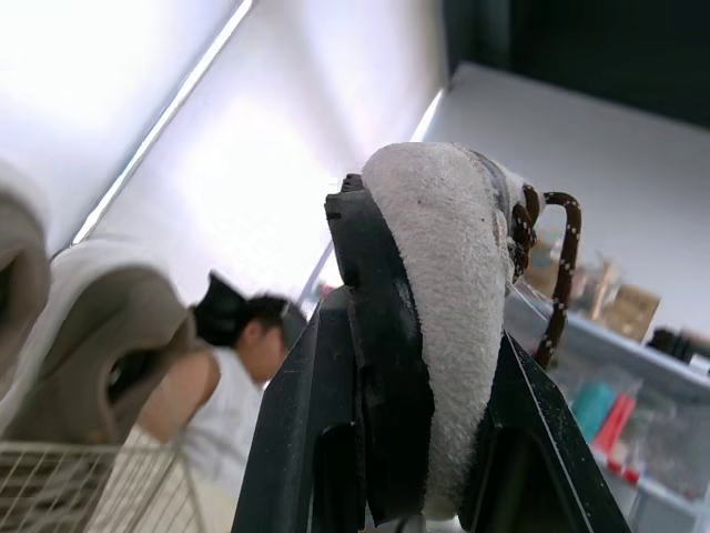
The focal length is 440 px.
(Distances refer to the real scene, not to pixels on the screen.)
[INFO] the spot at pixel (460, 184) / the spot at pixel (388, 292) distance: 2.2 cm
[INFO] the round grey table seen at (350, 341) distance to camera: round grey table not visible
